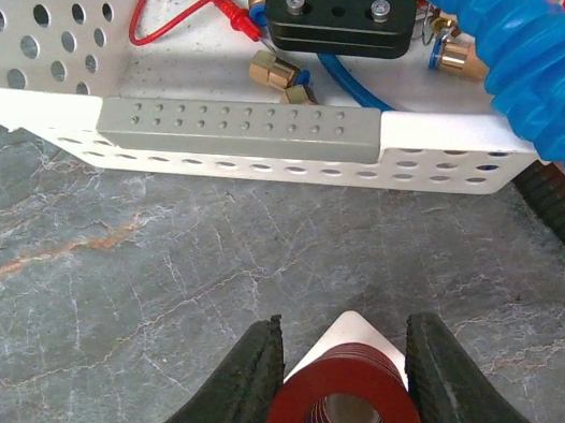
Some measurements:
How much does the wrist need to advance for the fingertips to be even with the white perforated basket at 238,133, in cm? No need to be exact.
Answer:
4 cm ahead.
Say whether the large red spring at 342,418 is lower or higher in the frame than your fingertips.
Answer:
In the frame, the large red spring at 342,418 appears lower than the fingertips.
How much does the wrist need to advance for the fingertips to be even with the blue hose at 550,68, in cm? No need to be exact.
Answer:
2 cm ahead.
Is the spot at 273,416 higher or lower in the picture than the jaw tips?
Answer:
In the picture, the spot at 273,416 appears lower than the jaw tips.
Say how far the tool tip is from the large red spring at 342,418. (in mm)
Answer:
About 20 mm.
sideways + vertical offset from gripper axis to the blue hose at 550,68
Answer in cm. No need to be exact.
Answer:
Move the gripper 4 cm right and 6 cm up.
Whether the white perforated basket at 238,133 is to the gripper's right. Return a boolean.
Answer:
false
